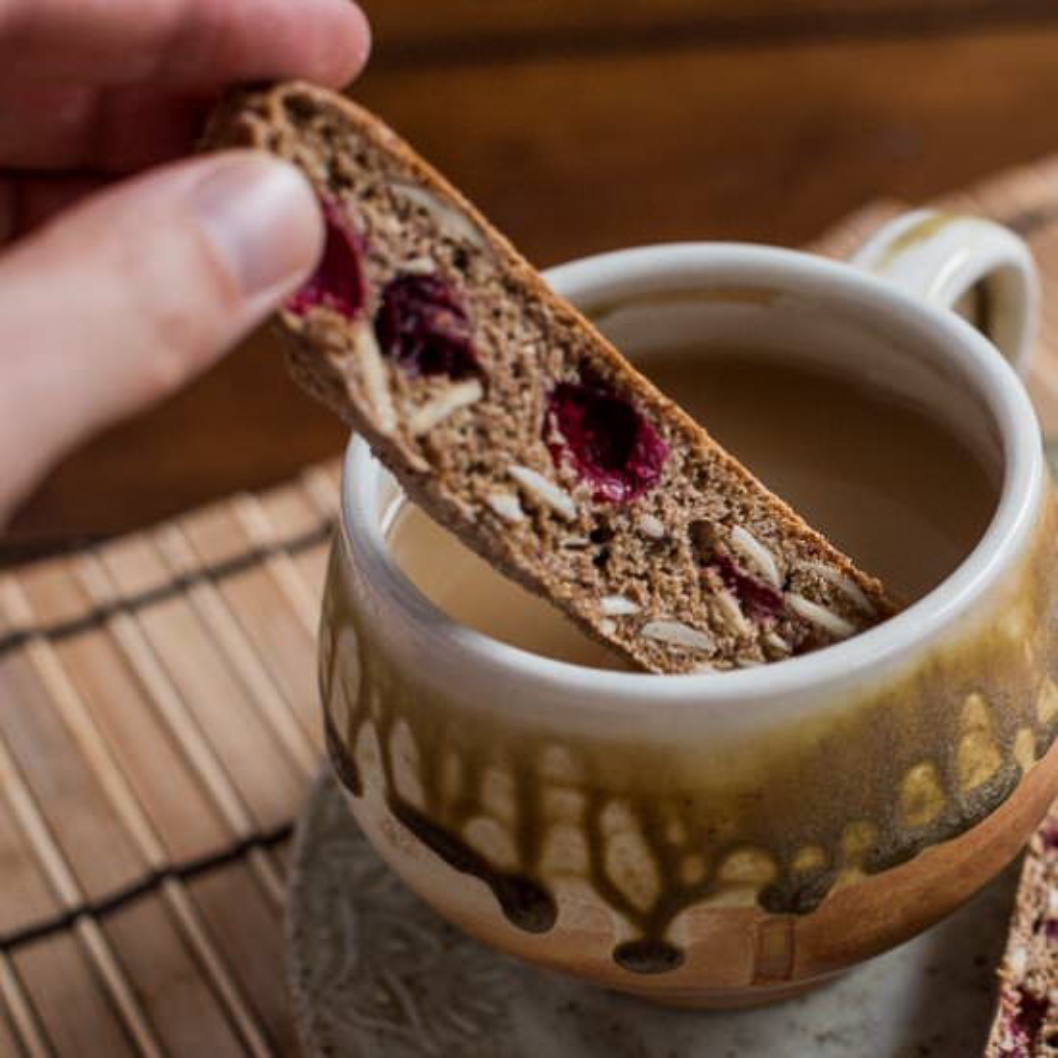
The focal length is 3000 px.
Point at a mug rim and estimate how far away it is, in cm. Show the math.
Pixel: (808, 664)
Edge pixels: (376, 589), (1033, 416)
Apparent span = sqrt((1033 - 376)^2 + (589 - 416)^2) = 679 px
Physical span: about 8.3 cm
Depth = focal length * physical span / apparent span = 3000 * 8.3 / 679 = 36.7 cm
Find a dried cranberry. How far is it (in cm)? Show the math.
Pixel: (604, 441)
Edge pixels: (553, 393), (653, 483)
Apparent span = sqrt((653 - 553)^2 + (483 - 393)^2) = 135 px
Physical span: about 1.6 cm
Depth = focal length * physical span / apparent span = 3000 * 1.6 / 135 = 35.6 cm
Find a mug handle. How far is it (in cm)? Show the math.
Pixel: (962, 274)
Edge pixels: (881, 226), (1035, 316)
Apparent span = sqrt((1035 - 881)^2 + (316 - 226)^2) = 178 px
Physical span: about 2.5 cm
Depth = focal length * physical span / apparent span = 3000 * 2.5 / 178 = 42.1 cm
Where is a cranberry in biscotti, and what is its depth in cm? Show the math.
Pixel: (333, 272)
Edge pixels: (327, 306), (337, 208)
Apparent span = sqrt((337 - 327)^2 + (306 - 208)^2) = 99 px
Physical span: about 1.1 cm
Depth = focal length * physical span / apparent span = 3000 * 1.1 / 99 = 33.3 cm
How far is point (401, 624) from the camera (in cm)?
36.0
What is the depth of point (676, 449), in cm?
36.5
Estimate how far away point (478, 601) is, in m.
0.40
